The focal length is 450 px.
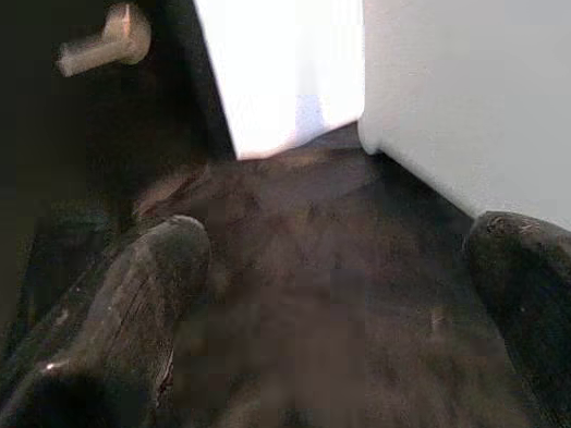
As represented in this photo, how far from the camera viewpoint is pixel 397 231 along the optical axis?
0.403 metres

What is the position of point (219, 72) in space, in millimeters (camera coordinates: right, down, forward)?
(-90, -193, 610)

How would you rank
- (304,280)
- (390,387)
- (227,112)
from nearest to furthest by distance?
(390,387) < (304,280) < (227,112)

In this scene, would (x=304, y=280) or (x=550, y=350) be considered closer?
(x=550, y=350)

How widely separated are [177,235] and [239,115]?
57.5 centimetres

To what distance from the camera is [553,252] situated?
0.235ft

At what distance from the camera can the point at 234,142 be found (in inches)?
25.94

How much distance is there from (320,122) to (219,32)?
19.6 centimetres

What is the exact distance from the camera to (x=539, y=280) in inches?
2.92

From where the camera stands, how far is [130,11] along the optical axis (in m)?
0.639

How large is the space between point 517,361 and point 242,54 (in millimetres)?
589

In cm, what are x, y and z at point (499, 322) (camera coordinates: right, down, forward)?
(4.2, 2.1, 8.6)

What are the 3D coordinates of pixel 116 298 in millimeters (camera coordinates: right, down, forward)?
(-25, 12, 65)

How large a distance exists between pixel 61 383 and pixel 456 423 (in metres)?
0.243

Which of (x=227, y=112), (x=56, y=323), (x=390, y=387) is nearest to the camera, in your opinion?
(x=56, y=323)

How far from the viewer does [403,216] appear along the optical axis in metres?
0.420

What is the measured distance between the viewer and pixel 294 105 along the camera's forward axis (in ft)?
2.156

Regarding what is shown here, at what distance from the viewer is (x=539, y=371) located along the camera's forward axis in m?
0.074

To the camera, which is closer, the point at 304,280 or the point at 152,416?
the point at 152,416

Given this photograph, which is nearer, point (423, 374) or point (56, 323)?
point (56, 323)

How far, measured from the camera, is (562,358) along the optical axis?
0.224ft

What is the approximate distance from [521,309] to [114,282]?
0.229ft
